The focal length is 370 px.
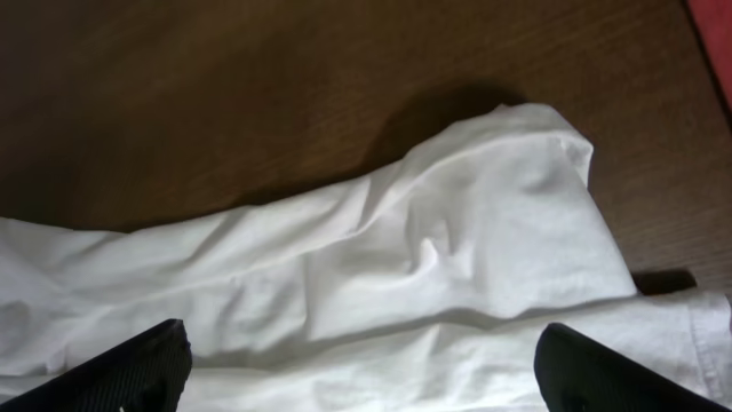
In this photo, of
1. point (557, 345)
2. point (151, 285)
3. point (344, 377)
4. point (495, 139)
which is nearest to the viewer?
point (557, 345)

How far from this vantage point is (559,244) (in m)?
0.204

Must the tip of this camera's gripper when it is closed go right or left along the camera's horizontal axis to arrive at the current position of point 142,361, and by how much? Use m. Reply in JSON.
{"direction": "left", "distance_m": 0.045}

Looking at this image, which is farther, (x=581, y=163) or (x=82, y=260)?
(x=82, y=260)

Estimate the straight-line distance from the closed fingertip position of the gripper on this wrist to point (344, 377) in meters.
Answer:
0.182

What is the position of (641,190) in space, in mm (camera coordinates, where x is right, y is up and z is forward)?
(166, 8, 219)

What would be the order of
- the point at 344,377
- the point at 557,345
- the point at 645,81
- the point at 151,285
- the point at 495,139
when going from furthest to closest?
1. the point at 151,285
2. the point at 344,377
3. the point at 645,81
4. the point at 495,139
5. the point at 557,345

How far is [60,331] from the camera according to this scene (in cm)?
31.0

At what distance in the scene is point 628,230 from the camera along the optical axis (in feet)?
0.728

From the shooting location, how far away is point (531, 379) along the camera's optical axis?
0.738ft

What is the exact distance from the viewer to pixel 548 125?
192 mm

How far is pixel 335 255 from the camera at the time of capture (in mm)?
246

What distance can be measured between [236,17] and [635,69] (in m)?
0.256

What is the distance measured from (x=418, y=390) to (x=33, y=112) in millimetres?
365

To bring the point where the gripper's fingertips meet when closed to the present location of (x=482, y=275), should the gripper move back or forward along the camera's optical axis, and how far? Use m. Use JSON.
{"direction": "forward", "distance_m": 0.122}

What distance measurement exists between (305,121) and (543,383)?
0.209 m

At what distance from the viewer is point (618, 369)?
2.67 inches

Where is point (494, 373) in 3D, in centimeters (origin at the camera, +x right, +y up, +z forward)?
(8.2, -10.5, 22.9)

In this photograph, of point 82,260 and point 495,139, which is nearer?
point 495,139

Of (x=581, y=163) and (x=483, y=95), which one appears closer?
(x=581, y=163)

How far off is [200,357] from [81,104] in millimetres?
218

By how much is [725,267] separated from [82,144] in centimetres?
44.7

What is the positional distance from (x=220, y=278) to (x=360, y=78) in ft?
0.564

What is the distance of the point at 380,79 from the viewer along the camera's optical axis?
0.242m

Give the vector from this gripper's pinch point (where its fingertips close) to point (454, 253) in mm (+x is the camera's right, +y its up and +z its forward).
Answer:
(53, 7, 120)

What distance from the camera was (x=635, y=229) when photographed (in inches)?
8.71

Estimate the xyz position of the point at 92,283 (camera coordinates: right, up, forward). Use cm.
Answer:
(-21.9, -6.4, 29.7)
